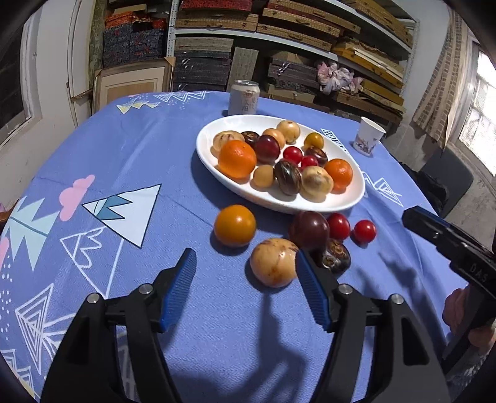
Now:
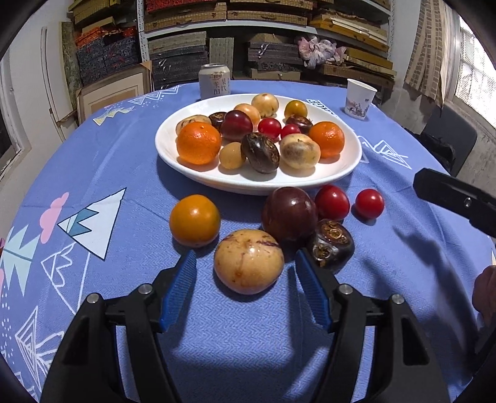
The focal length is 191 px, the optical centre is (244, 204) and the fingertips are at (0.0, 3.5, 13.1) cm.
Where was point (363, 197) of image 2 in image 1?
[360, 225]
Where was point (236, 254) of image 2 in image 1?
[274, 255]
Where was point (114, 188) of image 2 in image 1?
[148, 182]
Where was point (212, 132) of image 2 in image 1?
[250, 152]
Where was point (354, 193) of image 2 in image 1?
[353, 221]
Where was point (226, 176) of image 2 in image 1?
[258, 192]
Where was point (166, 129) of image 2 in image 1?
[204, 138]
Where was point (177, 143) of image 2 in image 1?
[218, 155]
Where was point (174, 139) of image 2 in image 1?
[209, 148]
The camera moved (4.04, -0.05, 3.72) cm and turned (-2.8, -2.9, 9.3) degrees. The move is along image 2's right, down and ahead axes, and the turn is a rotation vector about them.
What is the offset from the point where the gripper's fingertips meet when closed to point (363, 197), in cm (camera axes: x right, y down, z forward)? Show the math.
In image 1: (360, 225)
Lens distortion: too large to triangulate
Estimated depth ≈ 15.6 cm
Right of the camera ≈ 11.2 cm
Down from the camera ≈ -0.7 cm
From the fingertips = (right, down, depth) - fingertips = (11.2, -0.7, 15.6) - (0.0, 3.5, 13.1) = (11.2, -4.2, 2.5) cm
Between the fingers? no
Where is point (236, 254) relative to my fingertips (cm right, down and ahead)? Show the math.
In image 1: (274, 255)
Lens distortion: small
With the camera's turn undone = (274, 255) rotated by (2.8, 2.9, -9.3) degrees = (291, 239)
Disparity in x = 291 - 236 = 55 px
Pixels from centre = 291 - 244 = 47 px
Depth = (focal length · move right - pixels from centre · move ahead) / disparity = (191 · 4.04 - 47 · 3.72) / 55 = (771.64 - 174.84) / 55 = 596.8 / 55 = 10.9 cm
Right of the camera = (x - centre x) · depth / focal length = (236 - 244) · 10.9 / 191 = -0.5 cm
Down from the camera = (y - centre y) · depth / focal length = (254 - 204) · 10.9 / 191 = 2.9 cm
From the fingertips = (right, down, depth) - fingertips = (-0.5, 2.9, 10.9) - (0.0, 3.5, 13.1) = (-0.5, -0.6, -2.2) cm
Between the fingers? maybe
